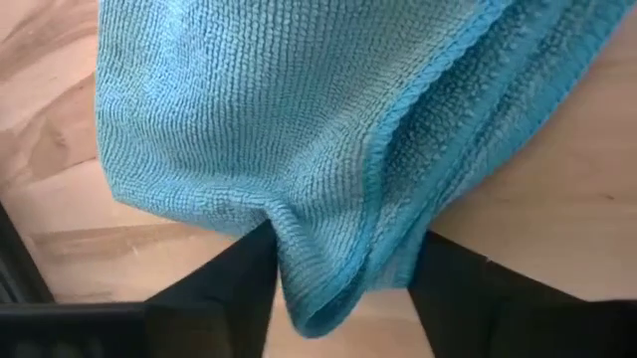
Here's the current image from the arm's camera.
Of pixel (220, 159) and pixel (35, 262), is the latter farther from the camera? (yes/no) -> Yes
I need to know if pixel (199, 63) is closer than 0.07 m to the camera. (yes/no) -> No
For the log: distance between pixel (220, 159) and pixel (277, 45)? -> Approx. 0.040 m
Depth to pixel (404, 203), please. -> Approx. 0.084 m
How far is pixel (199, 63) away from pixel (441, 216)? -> Approx. 0.083 m
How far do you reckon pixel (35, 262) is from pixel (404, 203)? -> Approx. 0.248 m
